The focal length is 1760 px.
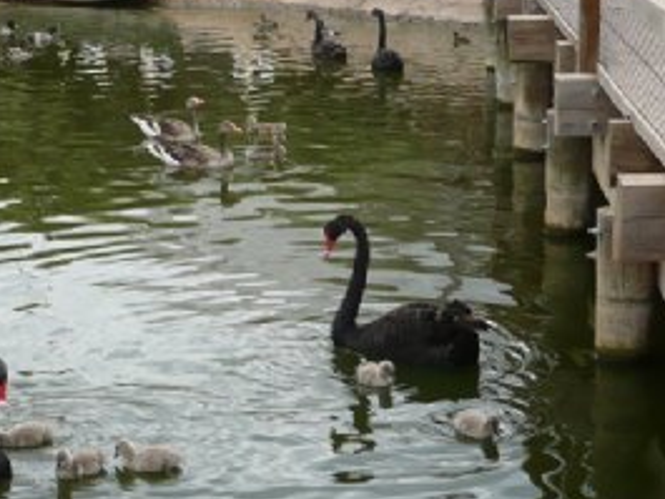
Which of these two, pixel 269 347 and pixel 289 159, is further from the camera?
pixel 289 159

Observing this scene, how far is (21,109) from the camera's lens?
2080 centimetres

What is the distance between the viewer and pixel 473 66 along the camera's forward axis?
23.0m

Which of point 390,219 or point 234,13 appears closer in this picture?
point 390,219

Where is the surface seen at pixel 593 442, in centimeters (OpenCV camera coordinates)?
(146, 108, 985)

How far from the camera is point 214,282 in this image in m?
12.8

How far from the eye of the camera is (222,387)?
34.6 ft

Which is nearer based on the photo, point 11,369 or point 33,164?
point 11,369

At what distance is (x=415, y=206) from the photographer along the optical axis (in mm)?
15382

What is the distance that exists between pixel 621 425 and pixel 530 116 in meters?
6.94

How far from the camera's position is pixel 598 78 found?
11.7m

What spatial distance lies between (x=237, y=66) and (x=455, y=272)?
11.0 metres

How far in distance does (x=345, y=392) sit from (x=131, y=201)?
556cm

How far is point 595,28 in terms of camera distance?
12.1 m

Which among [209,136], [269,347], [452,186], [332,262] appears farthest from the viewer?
[209,136]

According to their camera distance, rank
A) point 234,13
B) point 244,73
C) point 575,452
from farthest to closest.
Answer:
point 234,13
point 244,73
point 575,452

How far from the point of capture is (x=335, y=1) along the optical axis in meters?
29.2

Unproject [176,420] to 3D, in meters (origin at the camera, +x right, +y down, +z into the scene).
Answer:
(-0.89, 0.98, 10.00)

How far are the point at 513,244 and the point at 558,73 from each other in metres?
1.94

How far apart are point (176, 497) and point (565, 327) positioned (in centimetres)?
387

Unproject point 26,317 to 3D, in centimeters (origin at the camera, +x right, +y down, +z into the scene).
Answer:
(-212, 47, 1209)

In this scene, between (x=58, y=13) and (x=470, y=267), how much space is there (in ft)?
59.7

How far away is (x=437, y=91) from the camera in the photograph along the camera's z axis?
2115cm
